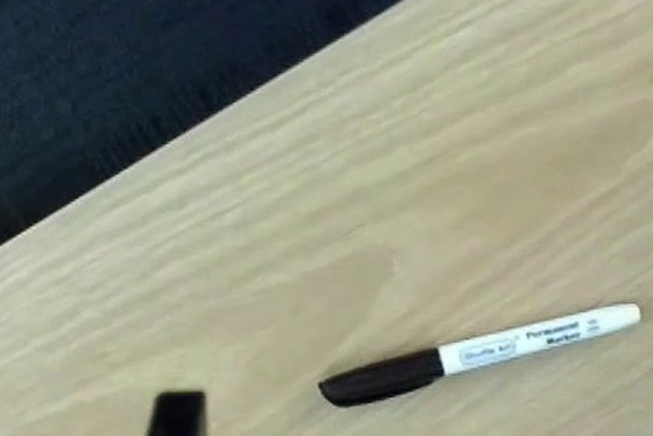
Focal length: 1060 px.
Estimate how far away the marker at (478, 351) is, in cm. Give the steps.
Actual size ≈ 14.0 cm
Edges: (323, 396), (637, 307)
Size in the image = √((637 - 323)² + (396 - 307)²) = 326 px
Depth = focal length × actual size / size in the image = 1060 × 14.0 / 326 = 45.5 cm
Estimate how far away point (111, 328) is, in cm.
45.8
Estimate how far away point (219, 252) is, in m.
0.451
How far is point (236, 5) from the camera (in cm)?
112.8
